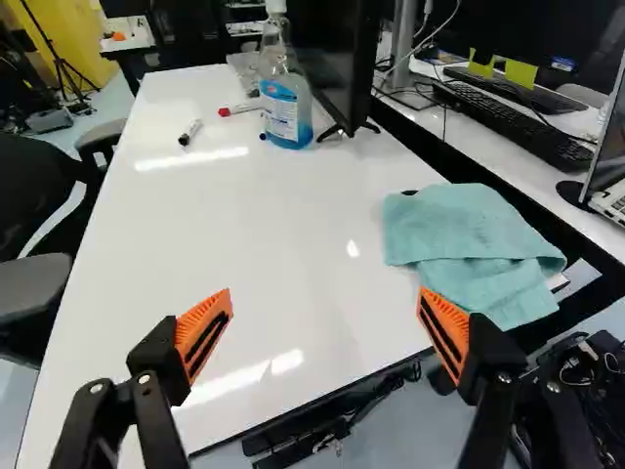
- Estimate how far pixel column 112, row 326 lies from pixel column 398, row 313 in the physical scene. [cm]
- 30.0 centimeters
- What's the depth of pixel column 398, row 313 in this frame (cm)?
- 25.9 centimeters
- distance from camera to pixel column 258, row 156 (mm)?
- 476 millimeters
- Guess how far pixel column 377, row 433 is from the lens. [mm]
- 789 millimeters
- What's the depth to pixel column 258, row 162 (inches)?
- 18.1 inches
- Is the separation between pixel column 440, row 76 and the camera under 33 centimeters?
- nope
